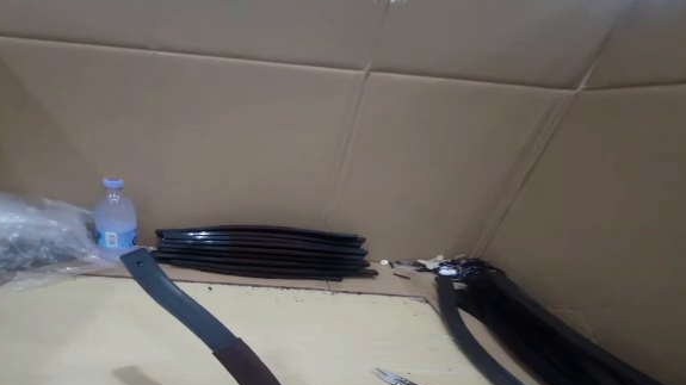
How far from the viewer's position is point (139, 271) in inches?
11.20

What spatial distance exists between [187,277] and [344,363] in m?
0.346

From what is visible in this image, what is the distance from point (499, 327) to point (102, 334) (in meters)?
0.585

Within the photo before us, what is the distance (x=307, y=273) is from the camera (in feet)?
2.321

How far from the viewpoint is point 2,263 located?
0.507m

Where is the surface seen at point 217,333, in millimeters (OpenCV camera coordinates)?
(-96, 144, 265)

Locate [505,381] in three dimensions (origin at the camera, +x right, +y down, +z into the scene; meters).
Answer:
(0.206, 0.306, 0.452)

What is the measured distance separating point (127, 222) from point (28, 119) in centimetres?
28.4

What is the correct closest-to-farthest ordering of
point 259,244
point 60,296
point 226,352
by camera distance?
point 226,352 < point 60,296 < point 259,244

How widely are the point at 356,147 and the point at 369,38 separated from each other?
20.0 cm

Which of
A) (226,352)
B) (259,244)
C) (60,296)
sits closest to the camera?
(226,352)

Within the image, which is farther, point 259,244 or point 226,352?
point 259,244

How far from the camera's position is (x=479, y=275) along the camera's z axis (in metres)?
0.811

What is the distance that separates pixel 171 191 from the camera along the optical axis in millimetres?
735

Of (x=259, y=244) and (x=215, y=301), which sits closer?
(x=215, y=301)

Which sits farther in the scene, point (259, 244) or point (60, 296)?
point (259, 244)

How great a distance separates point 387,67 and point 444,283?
50.4 cm

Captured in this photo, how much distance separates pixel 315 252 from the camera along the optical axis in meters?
0.743

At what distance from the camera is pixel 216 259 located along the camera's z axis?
2.163ft

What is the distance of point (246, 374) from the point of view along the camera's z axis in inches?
9.89

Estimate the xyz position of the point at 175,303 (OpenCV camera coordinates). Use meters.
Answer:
(-0.134, 0.115, 0.274)

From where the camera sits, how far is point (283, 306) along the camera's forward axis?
1.900 ft

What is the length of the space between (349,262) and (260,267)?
183 millimetres
